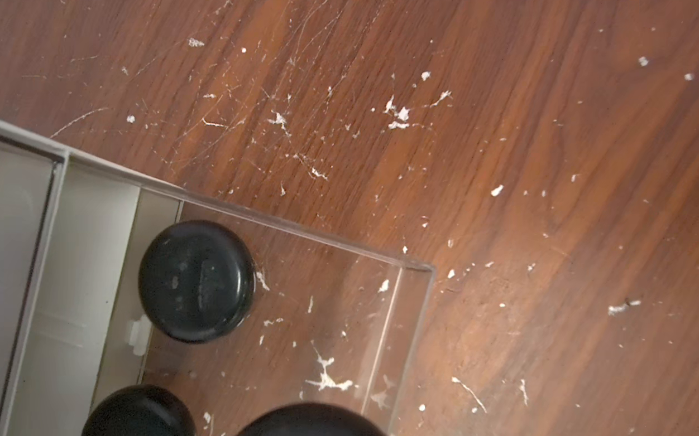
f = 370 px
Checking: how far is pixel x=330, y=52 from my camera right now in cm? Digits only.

22.6

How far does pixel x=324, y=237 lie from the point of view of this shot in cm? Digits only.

21.9

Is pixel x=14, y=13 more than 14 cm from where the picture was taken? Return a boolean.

True

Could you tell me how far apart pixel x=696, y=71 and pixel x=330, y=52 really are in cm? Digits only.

20.0

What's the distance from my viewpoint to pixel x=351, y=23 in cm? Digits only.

22.7

